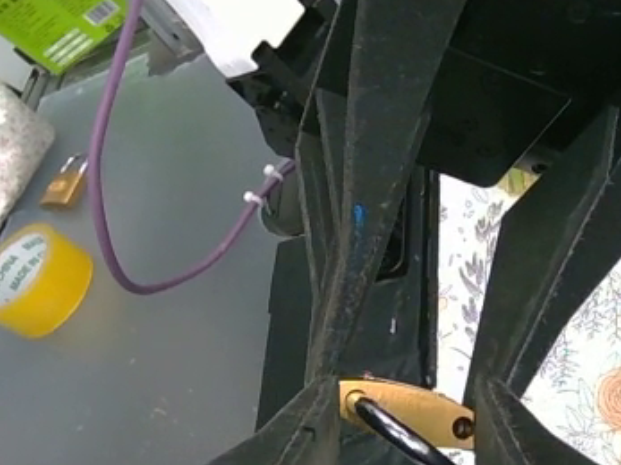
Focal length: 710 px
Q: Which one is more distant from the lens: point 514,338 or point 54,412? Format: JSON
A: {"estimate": "point 54,412"}
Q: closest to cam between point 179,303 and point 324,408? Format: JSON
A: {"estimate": "point 324,408"}
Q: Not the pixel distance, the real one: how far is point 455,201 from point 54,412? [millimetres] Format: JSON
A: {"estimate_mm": 370}
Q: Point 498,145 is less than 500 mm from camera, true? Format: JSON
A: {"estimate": true}
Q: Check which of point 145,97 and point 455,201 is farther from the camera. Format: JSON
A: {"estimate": "point 145,97"}
